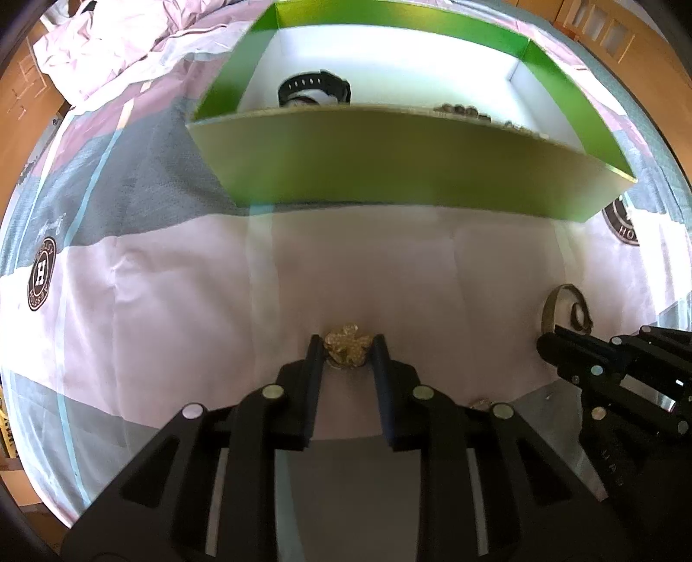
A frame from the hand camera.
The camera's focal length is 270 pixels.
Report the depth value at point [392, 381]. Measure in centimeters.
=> 8.4 centimeters
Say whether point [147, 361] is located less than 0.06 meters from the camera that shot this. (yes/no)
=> No
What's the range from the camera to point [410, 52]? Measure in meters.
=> 0.196 meters
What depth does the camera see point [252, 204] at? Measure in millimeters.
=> 148 millimeters
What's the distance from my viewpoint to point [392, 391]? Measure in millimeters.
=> 79 millimeters
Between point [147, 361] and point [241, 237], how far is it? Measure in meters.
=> 0.097 meters
